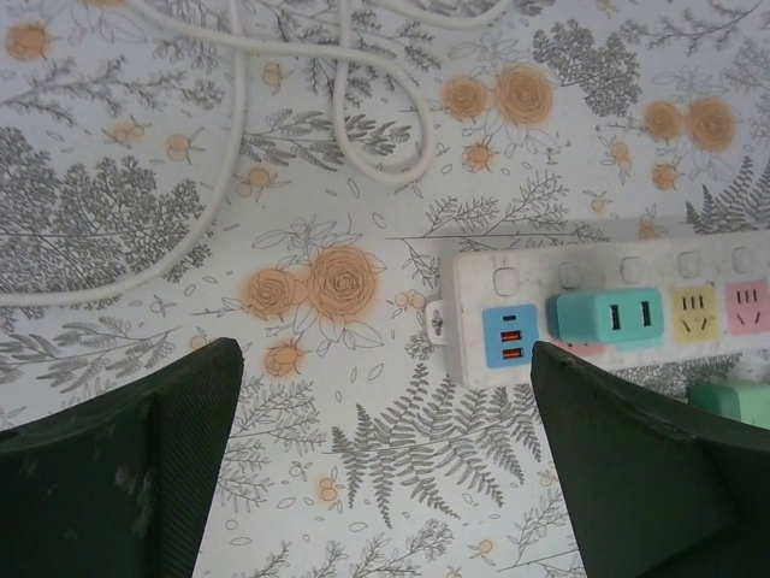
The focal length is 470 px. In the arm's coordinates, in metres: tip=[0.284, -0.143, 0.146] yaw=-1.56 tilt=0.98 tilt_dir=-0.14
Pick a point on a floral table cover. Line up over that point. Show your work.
Floral table cover: at (594, 119)
Going straight down, the gripper lands at: (336, 342)
Error right in the image ≈ 0.174 m
Error up in the image ≈ 0.151 m
Image right, in the arm's axes = (cos(yaw), sin(yaw)) = (cos(-1.56), sin(-1.56)) = (0.011, -1.000)
Image up, in the arm's axes = (-sin(yaw), cos(yaw)) = (1.000, 0.011)
Move = error right · image right + error up · image up = 0.174 · (0.011, -1.000) + 0.151 · (1.000, 0.011) = (0.153, -0.172) m
New position = tip + move = (0.284, -0.143) + (0.153, -0.172) = (0.437, -0.315) m
Distance to move = √(0.153² + (-0.172)²) = 0.230 m
Lined up already (within 0.02 m)? 0.230 ≥ 0.02, so no
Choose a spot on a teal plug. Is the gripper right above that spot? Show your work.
Teal plug: at (741, 400)
Going straight down, the gripper lands at: (336, 342)
Error right in the image ≈ 0.262 m
Error up in the image ≈ -0.037 m
Image right, in the arm's axes = (cos(yaw), sin(yaw)) = (cos(-1.56), sin(-1.56)) = (0.011, -1.000)
Image up, in the arm's axes = (-sin(yaw), cos(yaw)) = (1.000, 0.011)
Move = error right · image right + error up · image up = 0.262 · (0.011, -1.000) + (-0.037) · (1.000, 0.011) = (-0.034, -0.262) m
New position = tip + move = (0.284, -0.143) + (-0.034, -0.262) = (0.250, -0.405) m
Distance to move = √((-0.034)² + (-0.262)²) = 0.264 m
Lined up (within 0.02 m)? 0.264 ≥ 0.02, so no
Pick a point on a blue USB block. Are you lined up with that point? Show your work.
Blue USB block: at (511, 334)
Going straight down, the gripper lands at: (336, 342)
Error right in the image ≈ 0.098 m
Error up in the image ≈ 0.005 m
Image right, in the arm's axes = (cos(yaw), sin(yaw)) = (cos(-1.56), sin(-1.56)) = (0.011, -1.000)
Image up, in the arm's axes = (-sin(yaw), cos(yaw)) = (1.000, 0.011)
Move = error right · image right + error up · image up = 0.098 · (0.011, -1.000) + 0.005 · (1.000, 0.011) = (0.006, -0.098) m
New position = tip + move = (0.284, -0.143) + (0.006, -0.098) = (0.290, -0.241) m
Distance to move = √(0.006² + (-0.098)²) = 0.098 m
Lined up (within 0.02 m)? 0.098 ≥ 0.02, so no
